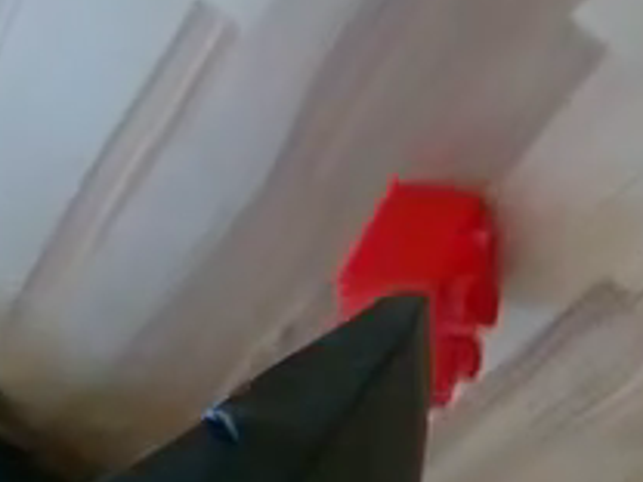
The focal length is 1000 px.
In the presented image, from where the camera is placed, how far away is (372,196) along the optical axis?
8.60 inches

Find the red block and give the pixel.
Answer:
(418, 273)

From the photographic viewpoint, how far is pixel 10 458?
1.026ft

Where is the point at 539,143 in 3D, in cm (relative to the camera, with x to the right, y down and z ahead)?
(4.3, -1.9, 19.4)

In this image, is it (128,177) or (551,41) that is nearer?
(551,41)

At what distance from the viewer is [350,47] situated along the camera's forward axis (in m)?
0.198

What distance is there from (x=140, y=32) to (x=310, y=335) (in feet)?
0.268

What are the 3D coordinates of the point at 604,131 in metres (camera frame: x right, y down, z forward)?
(0.054, -0.021, 0.187)

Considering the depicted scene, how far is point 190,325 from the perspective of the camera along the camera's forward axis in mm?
265

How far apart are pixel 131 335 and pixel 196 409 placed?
1.06 inches

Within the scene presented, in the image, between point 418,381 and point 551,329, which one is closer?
point 418,381

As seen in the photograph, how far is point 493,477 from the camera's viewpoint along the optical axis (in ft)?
0.847

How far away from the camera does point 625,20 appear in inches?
6.77

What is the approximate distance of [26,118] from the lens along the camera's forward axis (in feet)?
0.795

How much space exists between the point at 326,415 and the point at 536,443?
17.8 cm

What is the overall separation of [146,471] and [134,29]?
0.157 meters

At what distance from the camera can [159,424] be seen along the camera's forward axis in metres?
0.294

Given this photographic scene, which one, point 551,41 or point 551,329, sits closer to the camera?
point 551,41
